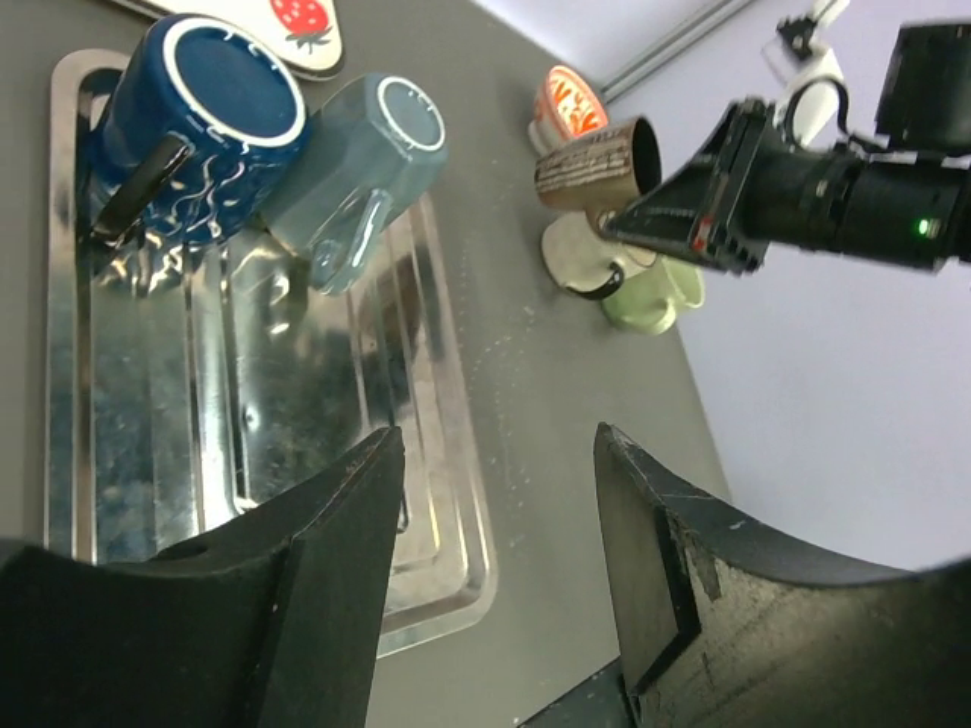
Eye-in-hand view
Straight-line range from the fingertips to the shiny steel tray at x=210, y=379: 230 millimeters.
